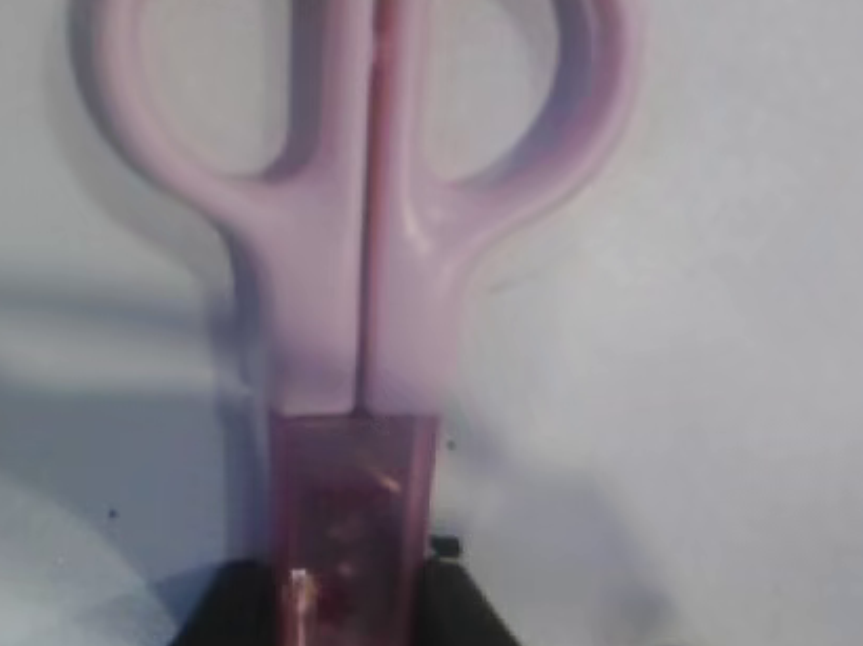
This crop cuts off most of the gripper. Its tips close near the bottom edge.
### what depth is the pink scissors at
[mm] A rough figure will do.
Estimated at 104 mm.

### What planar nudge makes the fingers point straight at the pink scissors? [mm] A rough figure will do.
Translate 1 mm to the right and 47 mm up.

